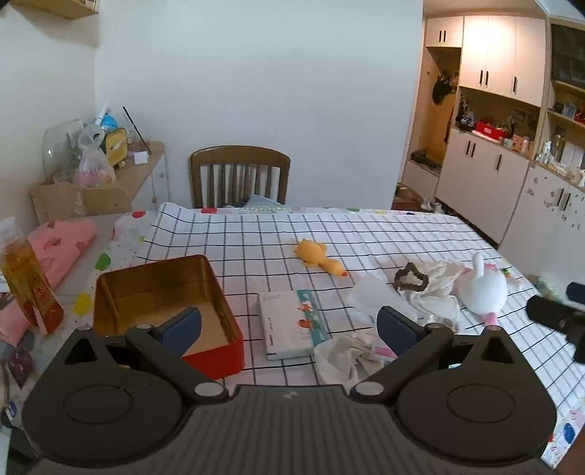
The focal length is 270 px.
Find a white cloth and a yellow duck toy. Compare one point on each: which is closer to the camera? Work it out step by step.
White cloth: pixel (342, 358), depth ≈ 32.9 cm
Yellow duck toy: pixel (309, 251), depth ≈ 52.1 cm
Depths: 32.9 < 52.1
Answer: white cloth
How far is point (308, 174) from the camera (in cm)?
140.1
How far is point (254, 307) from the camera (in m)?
0.420
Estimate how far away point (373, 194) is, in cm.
156.5
